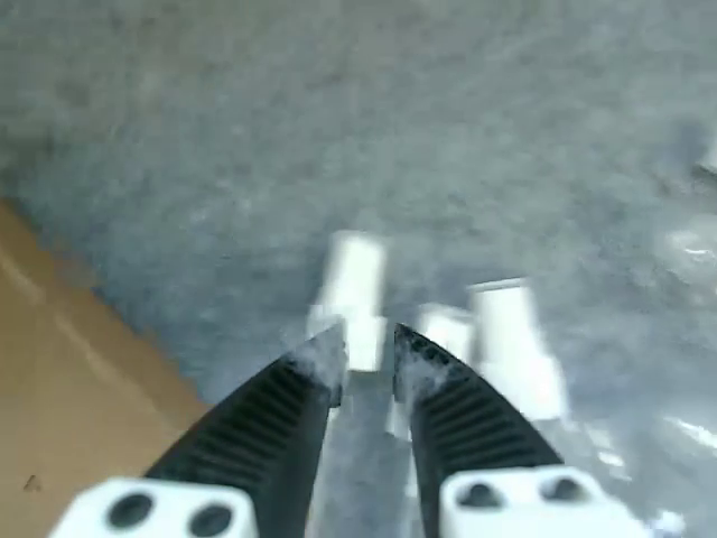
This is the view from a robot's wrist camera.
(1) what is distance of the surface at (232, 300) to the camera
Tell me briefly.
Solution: From where the picture was taken, the surface at (232, 300) is about 6.6 in away.
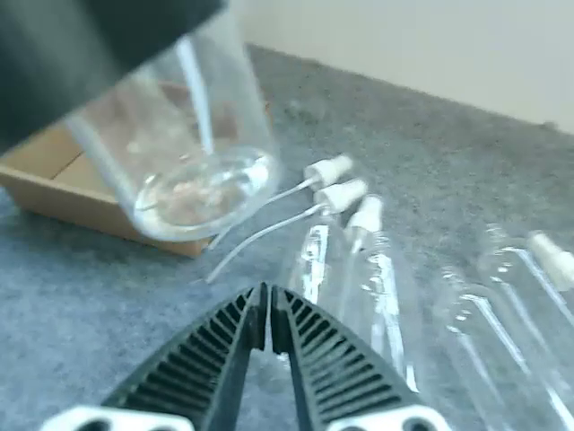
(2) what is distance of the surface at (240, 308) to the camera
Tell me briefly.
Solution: From where the picture was taken, the surface at (240, 308) is about 4.7 in away.
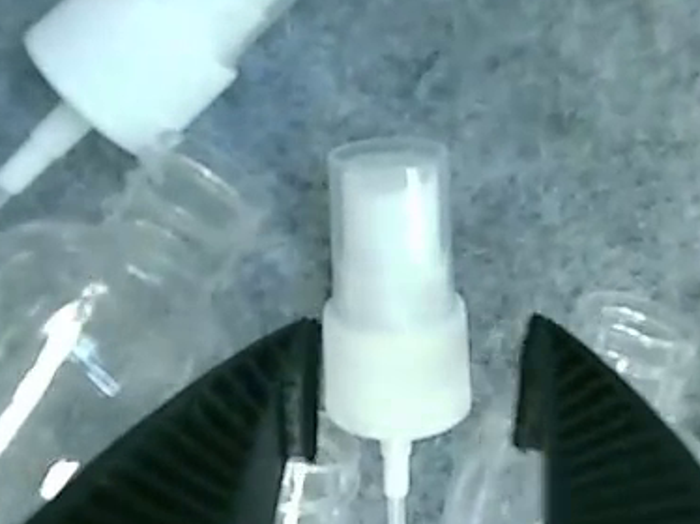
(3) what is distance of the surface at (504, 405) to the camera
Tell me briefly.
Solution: From where the picture was taken, the surface at (504, 405) is about 5.8 in away.
